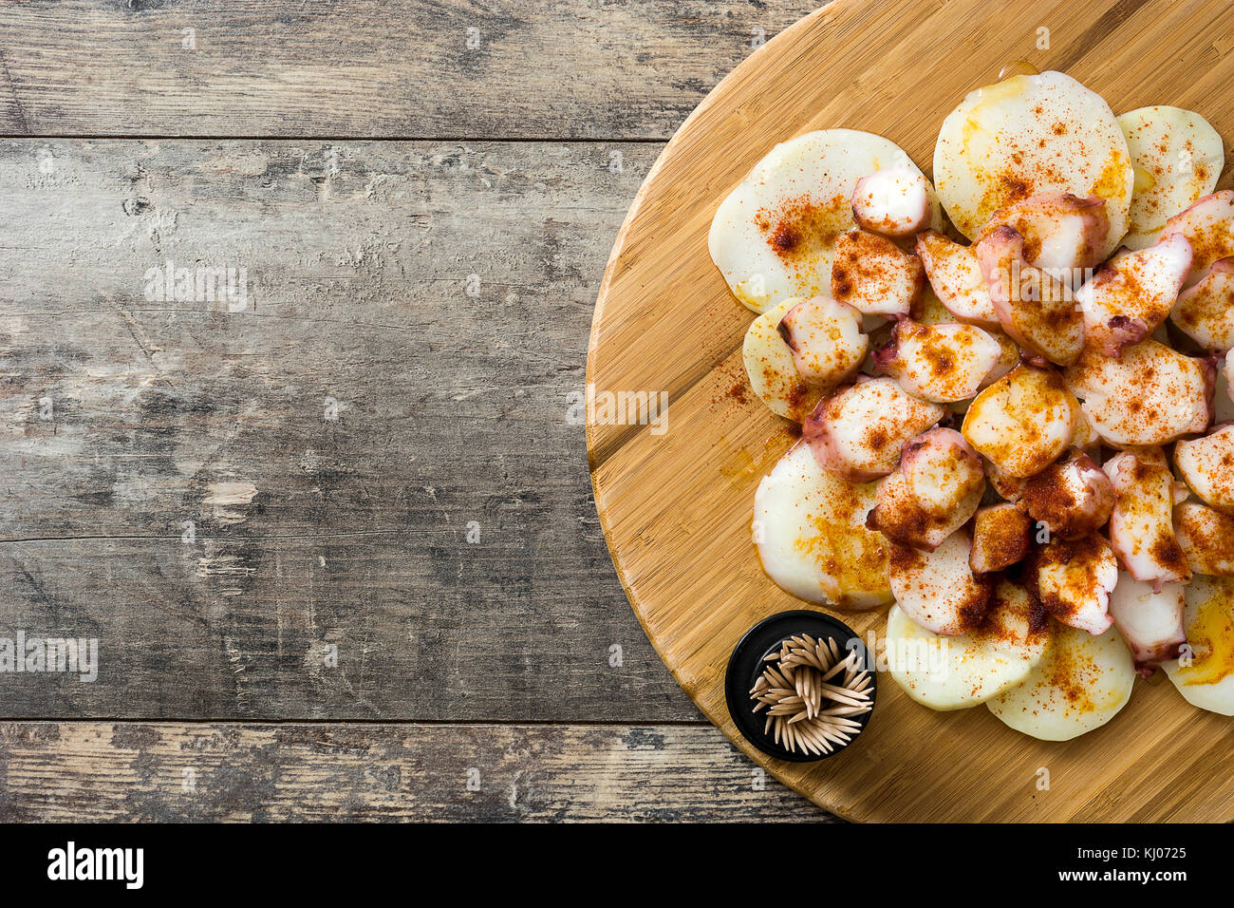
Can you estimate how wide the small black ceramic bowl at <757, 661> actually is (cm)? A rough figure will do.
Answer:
6 cm
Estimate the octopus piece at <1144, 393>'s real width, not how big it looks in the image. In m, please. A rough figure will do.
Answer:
0.04 m
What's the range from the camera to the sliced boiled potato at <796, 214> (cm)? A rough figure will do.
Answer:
41 cm
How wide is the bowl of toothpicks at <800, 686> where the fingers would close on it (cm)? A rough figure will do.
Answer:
5 cm
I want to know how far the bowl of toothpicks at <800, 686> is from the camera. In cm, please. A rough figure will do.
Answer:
38 cm
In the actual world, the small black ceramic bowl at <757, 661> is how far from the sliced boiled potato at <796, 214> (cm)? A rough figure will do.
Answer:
17 cm
